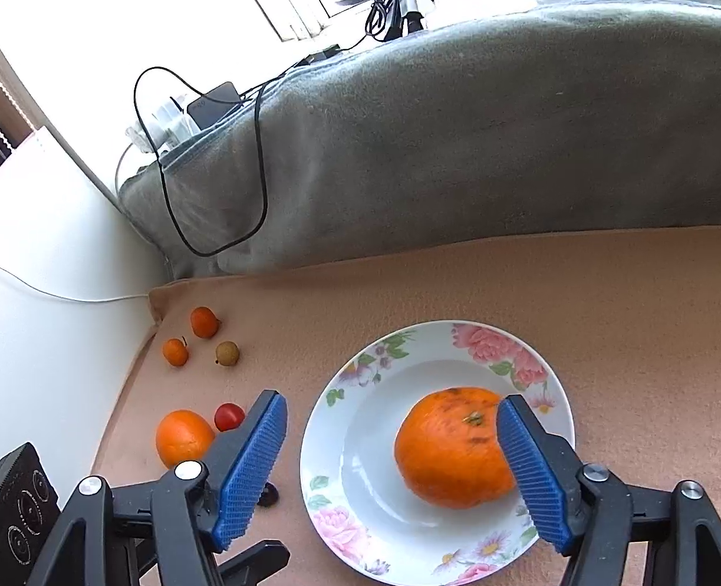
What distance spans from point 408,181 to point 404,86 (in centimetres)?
7.4

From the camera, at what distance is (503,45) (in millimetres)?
166

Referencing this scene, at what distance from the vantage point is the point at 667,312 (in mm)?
189

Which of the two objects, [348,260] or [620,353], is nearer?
[620,353]

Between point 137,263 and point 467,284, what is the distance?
0.514 m

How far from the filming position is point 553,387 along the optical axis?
186 millimetres

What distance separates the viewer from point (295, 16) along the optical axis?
2.624 ft

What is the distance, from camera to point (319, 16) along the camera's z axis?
825 millimetres

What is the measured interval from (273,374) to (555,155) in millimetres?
314

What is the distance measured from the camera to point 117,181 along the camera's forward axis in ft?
1.516

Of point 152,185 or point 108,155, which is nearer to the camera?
point 152,185

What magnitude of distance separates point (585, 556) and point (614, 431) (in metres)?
0.177

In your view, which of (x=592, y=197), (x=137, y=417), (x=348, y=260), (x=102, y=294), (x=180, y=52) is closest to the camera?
(x=592, y=197)

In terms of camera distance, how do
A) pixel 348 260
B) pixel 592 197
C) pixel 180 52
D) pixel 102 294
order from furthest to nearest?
1. pixel 180 52
2. pixel 102 294
3. pixel 348 260
4. pixel 592 197

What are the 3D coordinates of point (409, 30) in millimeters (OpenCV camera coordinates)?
(32, -194, 215)

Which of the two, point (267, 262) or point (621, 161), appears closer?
point (621, 161)

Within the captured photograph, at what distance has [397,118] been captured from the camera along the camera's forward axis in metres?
0.226

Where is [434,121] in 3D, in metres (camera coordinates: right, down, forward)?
(0.047, -0.114, 0.219)

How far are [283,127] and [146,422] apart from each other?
40.8cm

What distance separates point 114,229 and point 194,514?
575 mm

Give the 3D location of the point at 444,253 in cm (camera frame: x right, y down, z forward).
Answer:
(7.4, -3.6, 31.8)

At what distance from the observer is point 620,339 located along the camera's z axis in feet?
0.663

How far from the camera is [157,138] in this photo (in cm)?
34.5
